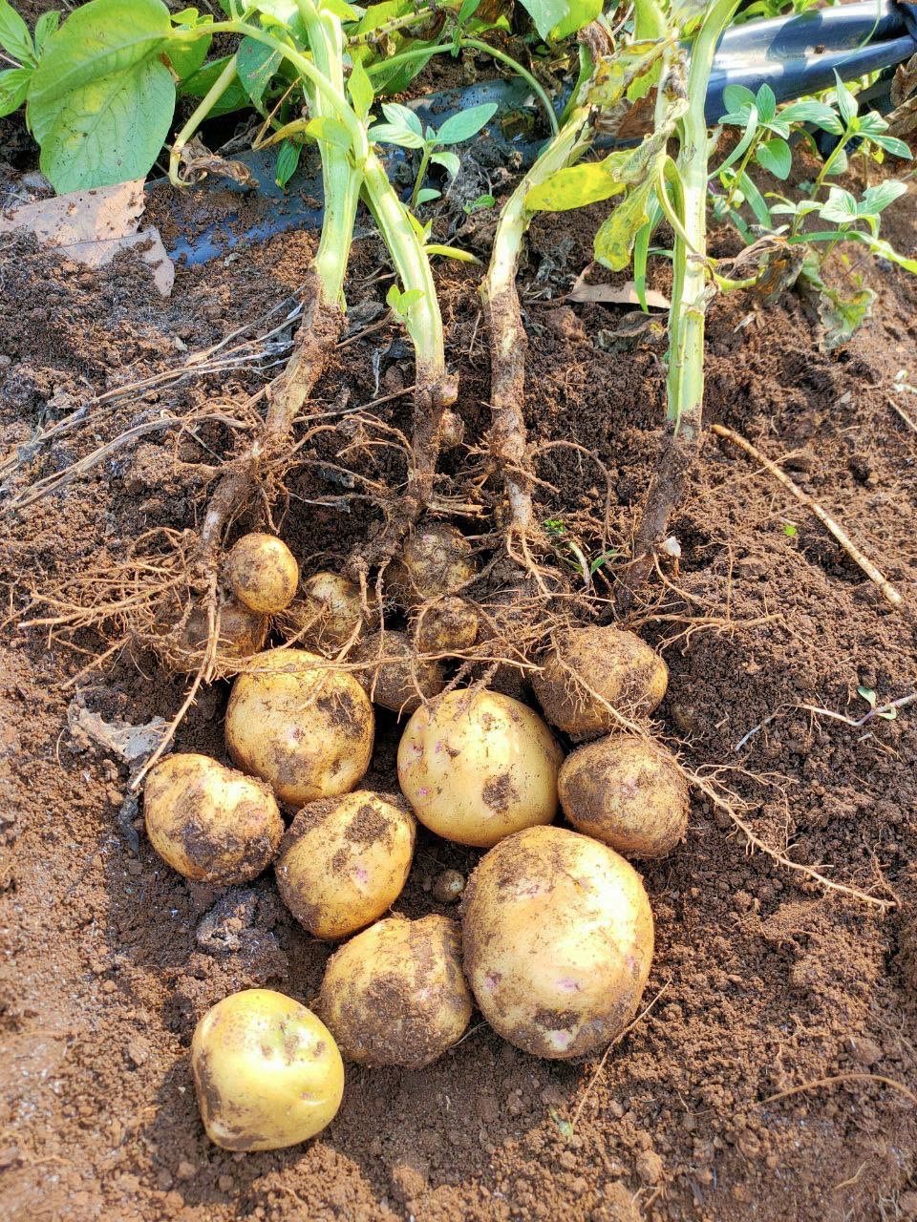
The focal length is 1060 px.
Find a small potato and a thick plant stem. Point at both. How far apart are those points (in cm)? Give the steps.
Small potato: pixel (555, 942), depth: about 39.3 cm
Thick plant stem: pixel (514, 330), depth: about 49.0 cm
Offset across the image: about 25.3 cm
Depth offset = 49.0 - 39.3 = 9.7 cm
Total distance = sqrt(offset across the image^2 + depth offset^2) = sqrt(25.3^2 + 9.7^2) = 27.1 cm
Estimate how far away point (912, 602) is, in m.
0.47
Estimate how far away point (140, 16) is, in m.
0.50
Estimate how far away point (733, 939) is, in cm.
42.7
